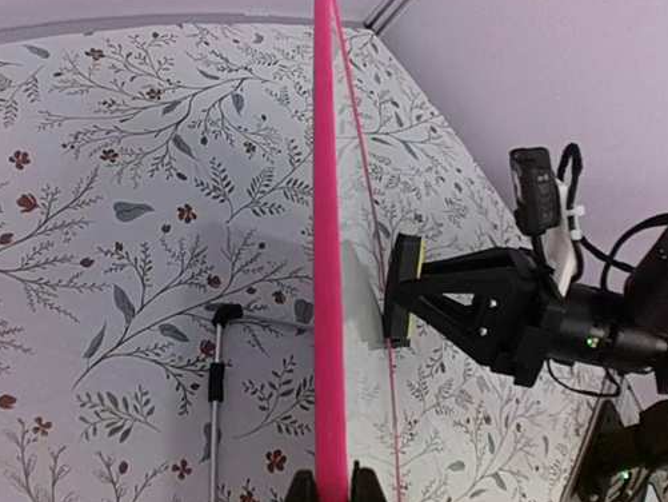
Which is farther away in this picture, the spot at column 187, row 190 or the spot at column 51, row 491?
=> The spot at column 187, row 190
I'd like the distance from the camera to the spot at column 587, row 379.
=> 59.2 centimeters
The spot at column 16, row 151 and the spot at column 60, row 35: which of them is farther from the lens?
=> The spot at column 60, row 35
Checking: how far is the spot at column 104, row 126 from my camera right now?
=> 34.0 centimeters
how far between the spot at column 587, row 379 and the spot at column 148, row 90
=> 68.4 centimeters
